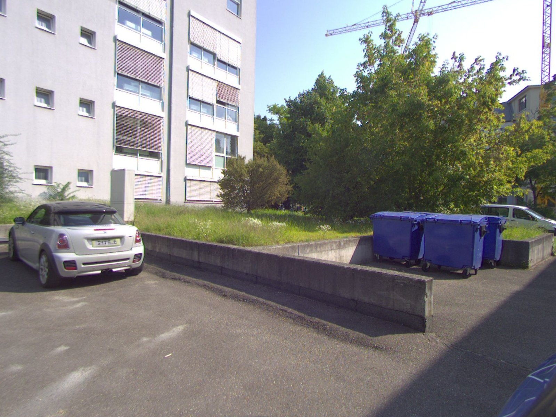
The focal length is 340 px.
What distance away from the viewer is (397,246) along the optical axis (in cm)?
894

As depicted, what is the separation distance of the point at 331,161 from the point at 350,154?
1.37 meters

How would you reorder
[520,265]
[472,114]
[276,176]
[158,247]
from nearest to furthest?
1. [158,247]
2. [520,265]
3. [472,114]
4. [276,176]

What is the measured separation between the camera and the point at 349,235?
902cm

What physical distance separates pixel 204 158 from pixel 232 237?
14613mm

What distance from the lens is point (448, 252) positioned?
8.06 m

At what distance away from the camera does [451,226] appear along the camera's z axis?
802 cm

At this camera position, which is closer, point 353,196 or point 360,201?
point 353,196

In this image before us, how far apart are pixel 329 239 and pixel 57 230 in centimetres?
535

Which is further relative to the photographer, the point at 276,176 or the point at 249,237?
the point at 276,176

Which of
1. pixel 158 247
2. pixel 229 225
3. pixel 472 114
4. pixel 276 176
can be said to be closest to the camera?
pixel 158 247

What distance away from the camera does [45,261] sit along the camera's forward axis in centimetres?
566

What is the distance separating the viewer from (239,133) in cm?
2311

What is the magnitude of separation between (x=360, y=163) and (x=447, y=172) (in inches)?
122

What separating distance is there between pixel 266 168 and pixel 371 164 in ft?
19.2

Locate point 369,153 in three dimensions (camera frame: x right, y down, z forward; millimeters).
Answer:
(3542, -2052, 13596)

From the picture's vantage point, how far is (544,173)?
3537 cm

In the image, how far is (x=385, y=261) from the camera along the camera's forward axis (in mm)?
9311

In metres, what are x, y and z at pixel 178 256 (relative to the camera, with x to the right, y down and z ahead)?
(-2.16, 1.00, 7.41)

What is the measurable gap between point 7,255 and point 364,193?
11.4 m

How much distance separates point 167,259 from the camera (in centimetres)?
770

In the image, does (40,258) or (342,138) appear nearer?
(40,258)

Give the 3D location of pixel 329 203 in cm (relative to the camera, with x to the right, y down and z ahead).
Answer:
(211, -19, 1433)
